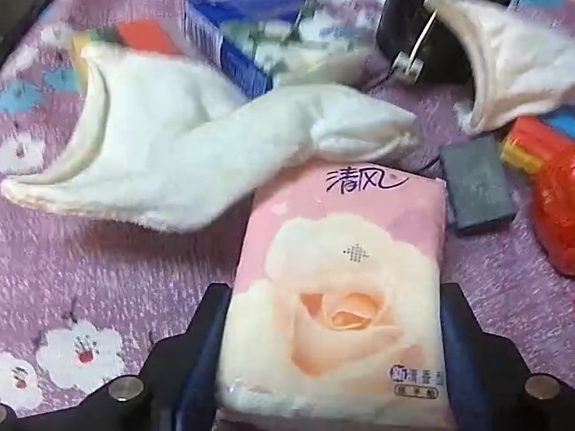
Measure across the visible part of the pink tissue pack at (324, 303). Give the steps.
Actual span ≈ 5.0 cm
Edge pixels: (230, 302), (438, 306)
Span in pixels = √((438 - 230)² + (306 - 302)²) = 208 px
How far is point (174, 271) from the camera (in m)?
0.143
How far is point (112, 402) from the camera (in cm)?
7.0
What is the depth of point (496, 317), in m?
0.150
